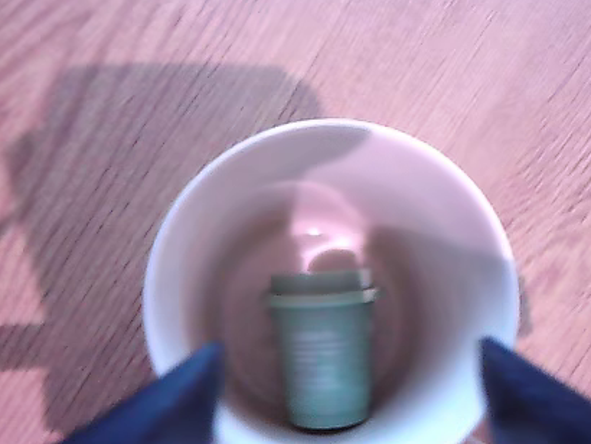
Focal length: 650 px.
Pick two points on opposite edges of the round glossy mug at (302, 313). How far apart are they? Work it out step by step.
Real span: about 8.2 cm
Edge pixels: (148, 349), (513, 265)
Span in pixels = sqrt((513 - 148)^2 + (349 - 265)^2) = 375 px
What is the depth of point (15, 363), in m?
0.210
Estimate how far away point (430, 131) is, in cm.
23.8
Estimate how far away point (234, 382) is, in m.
0.191
